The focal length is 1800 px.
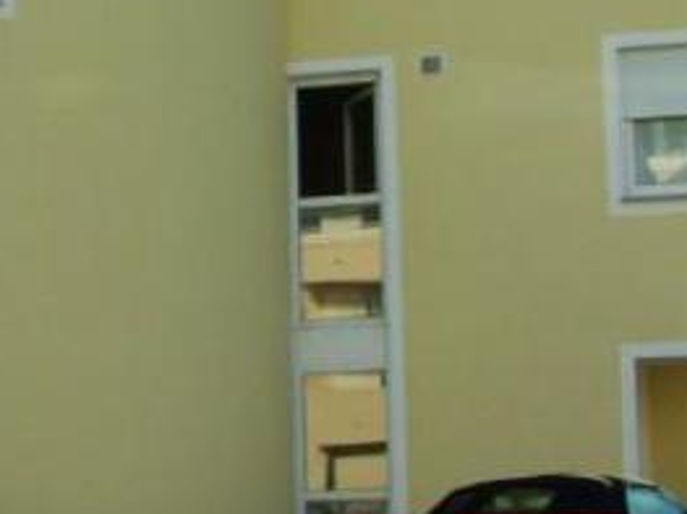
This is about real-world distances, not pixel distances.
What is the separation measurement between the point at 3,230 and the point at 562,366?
16.2ft

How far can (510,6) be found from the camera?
54.0 feet

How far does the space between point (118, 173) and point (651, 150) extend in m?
4.74

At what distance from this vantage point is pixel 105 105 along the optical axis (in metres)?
14.9

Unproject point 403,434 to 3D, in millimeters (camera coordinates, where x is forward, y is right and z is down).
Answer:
(15871, 528, 1562)

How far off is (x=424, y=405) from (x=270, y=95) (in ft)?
10.1

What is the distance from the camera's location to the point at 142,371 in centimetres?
1457

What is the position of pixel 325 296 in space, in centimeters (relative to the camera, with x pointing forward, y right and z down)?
(1638, -17, 36)

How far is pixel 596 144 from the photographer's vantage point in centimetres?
1606

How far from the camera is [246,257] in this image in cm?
1546

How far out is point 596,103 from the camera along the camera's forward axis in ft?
53.0

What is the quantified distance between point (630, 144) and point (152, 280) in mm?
4456

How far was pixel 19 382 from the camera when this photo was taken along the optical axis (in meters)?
14.4

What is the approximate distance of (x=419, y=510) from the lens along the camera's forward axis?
1573 cm

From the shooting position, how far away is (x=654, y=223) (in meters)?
15.9

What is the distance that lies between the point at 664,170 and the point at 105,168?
4928 millimetres

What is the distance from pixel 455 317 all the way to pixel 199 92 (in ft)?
9.84

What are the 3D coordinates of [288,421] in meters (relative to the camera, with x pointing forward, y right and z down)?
(15.82, -0.48, 1.45)
